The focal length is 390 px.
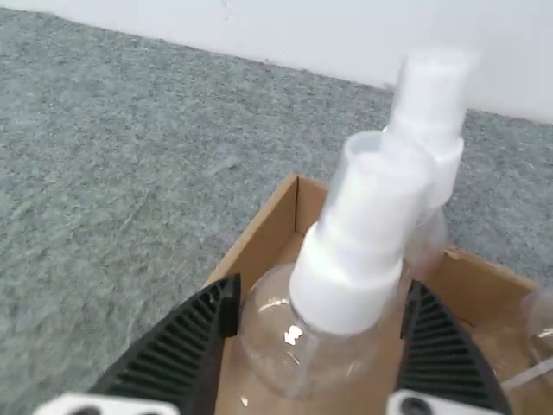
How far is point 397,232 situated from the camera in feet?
0.310

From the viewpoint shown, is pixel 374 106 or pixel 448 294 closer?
pixel 448 294

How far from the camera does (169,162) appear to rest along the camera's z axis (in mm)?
265

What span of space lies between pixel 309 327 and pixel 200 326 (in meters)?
0.031

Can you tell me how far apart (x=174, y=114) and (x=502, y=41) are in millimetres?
238

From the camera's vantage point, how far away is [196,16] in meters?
0.317

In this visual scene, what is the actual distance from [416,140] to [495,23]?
0.720 feet

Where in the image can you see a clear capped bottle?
(285, 347)

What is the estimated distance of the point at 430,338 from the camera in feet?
0.319

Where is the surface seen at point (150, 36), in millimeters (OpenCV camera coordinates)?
(-116, -149, 340)

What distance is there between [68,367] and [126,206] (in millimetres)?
95

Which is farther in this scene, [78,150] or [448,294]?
[78,150]

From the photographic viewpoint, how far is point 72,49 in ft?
1.063

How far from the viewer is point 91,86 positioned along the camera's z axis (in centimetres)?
30.0

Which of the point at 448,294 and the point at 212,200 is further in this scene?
the point at 212,200

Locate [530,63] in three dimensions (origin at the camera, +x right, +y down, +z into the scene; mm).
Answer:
(175, -103, 278)

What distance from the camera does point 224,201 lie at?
25.0cm

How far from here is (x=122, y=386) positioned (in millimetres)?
78
